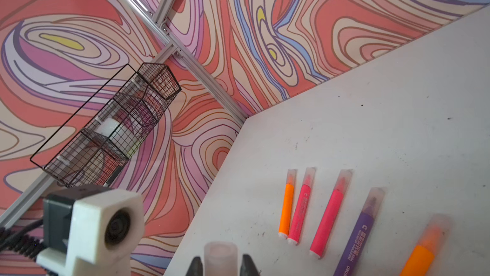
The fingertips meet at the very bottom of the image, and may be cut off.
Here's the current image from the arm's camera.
What forward advance puts the fingertips level with the pen cap at (x=377, y=191)? A rough figure will do. Write numbers in words. -> one hundred seventy millimetres
how far till the fingertips are even with the purple pen
A rough figure will do. Write numbers in words. -> one hundred thirty-five millimetres
What's the lateral misalignment of the pen cap at (x=377, y=191) relative to the jaws? A rough figure will do. Write numbers in words. -> right: two hundred ten millimetres
Depth to the translucent cap at (x=309, y=174), please. A rough figure will do. Write numbers in words. -> three hundred ninety-six millimetres
